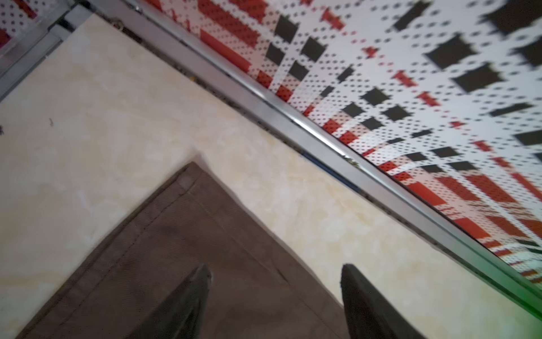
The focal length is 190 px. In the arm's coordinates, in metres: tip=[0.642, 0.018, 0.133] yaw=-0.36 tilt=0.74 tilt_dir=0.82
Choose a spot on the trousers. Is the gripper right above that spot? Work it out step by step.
Trousers: at (164, 249)
Where the gripper would land: (239, 241)
Gap right in the picture ≈ -0.070 m
Gap up in the picture ≈ -0.003 m
Picture right, in the arm's axes = (cos(yaw), sin(yaw)) = (cos(-0.36), sin(-0.36)) = (0.936, -0.352)
Picture up, in the arm's axes = (-sin(yaw), cos(yaw)) = (0.352, 0.936)
Move = gap right × picture right + gap up × picture up = -0.070 × (0.936, -0.352) + (-0.003) × (0.352, 0.936) = (-0.067, 0.022) m
Target = tip + move = (0.642, 0.018) + (-0.067, 0.022) = (0.575, 0.040) m
Distance to move = √((-0.067)² + 0.022²) = 0.071 m
Lined up (within 0.02 m)? 0.071 ≥ 0.02, so no
